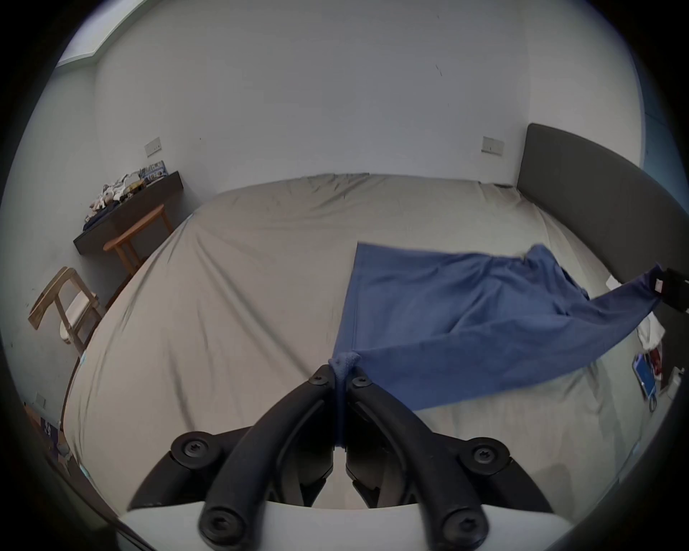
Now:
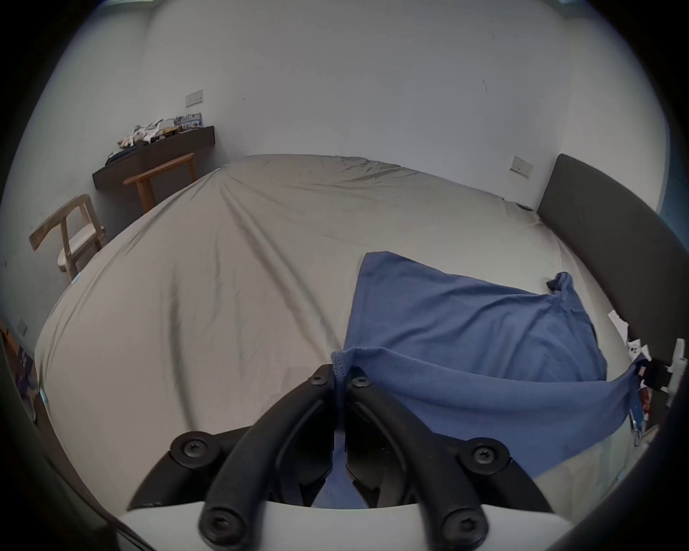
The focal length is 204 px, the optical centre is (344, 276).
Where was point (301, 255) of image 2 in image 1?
[279, 313]
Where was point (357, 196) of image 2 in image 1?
[327, 224]
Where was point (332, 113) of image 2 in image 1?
[290, 135]
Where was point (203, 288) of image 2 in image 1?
[198, 363]
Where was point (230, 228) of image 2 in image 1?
[210, 292]
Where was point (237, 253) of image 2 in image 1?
[221, 321]
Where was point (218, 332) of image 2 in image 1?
[221, 405]
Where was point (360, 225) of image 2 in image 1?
[333, 262]
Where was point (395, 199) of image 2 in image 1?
[367, 219]
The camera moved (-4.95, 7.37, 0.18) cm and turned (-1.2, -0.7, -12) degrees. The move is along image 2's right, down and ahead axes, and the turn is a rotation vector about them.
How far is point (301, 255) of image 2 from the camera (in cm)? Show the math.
Match in image 1: (279, 313)
Lens distortion: small
With the camera's turn undone = (279, 313) rotated by (1.2, 0.7, 12) degrees = (276, 295)
Disparity in y = 295 − 255 = 40 px
Pixels from centre = 295 − 276 = 19 px
Depth = (focal length × move down − pixels from centre × move ahead) / disparity = (204 × 7.37 − 19 × 0.18) / 40 = (1503.48 − 3.42) / 40 = 1500.06 / 40 = 37.5 cm
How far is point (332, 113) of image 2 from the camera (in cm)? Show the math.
Match in image 1: (290, 135)
Lens distortion: too large to triangulate
Estimated depth ≈ 89.0 cm
